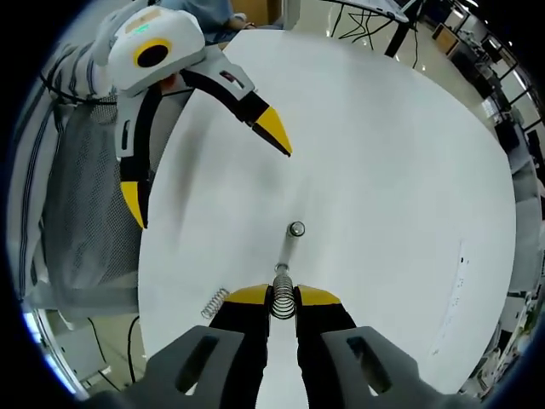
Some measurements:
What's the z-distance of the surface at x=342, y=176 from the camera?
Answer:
23.1 cm
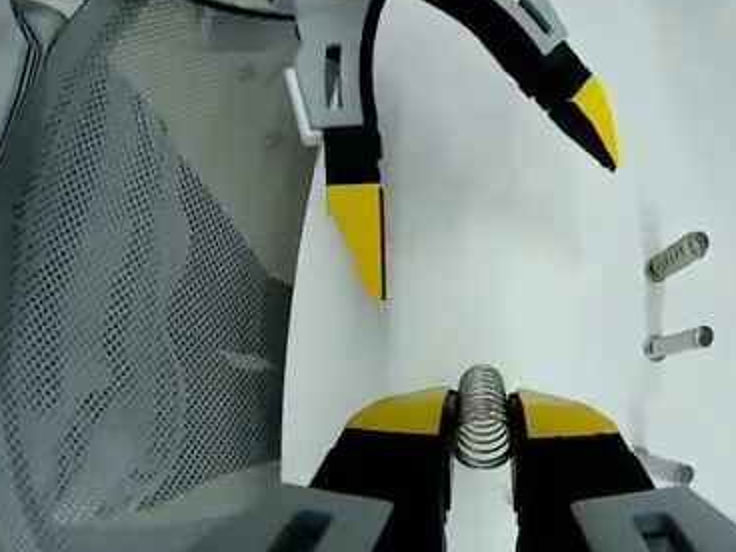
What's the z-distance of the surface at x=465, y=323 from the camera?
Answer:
24.1 cm
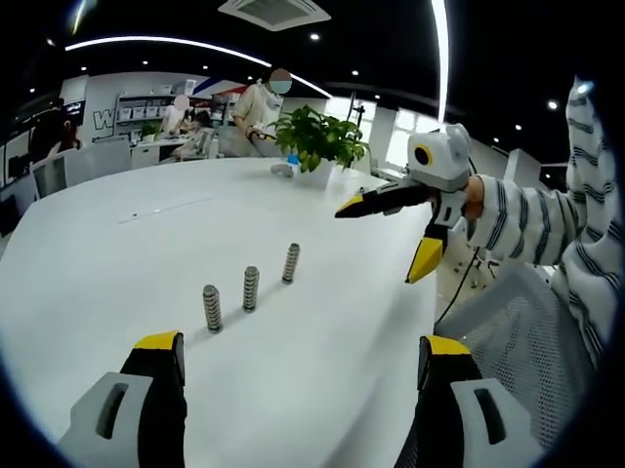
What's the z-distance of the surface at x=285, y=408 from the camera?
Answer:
13.5 cm
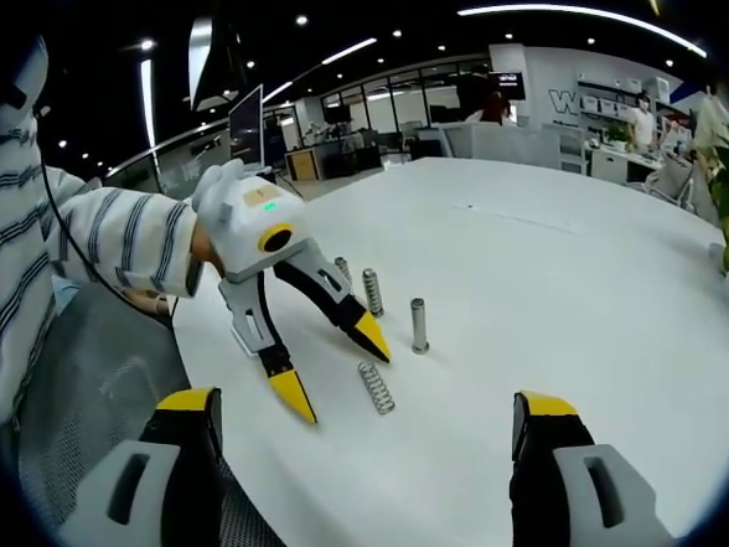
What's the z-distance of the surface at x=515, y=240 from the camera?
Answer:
38.4 cm
